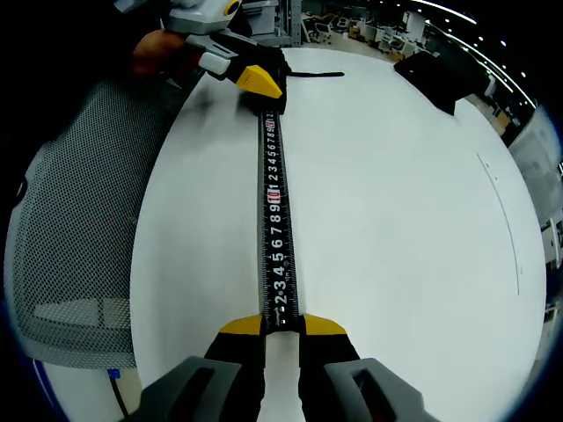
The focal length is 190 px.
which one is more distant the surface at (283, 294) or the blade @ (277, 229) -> the blade @ (277, 229)
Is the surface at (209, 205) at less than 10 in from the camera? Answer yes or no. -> yes
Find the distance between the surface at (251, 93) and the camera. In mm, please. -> 225 mm
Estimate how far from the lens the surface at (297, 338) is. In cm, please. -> 11.8 cm
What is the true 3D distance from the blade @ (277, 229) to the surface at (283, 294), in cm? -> 4.7 cm
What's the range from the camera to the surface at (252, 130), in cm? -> 19.2 cm
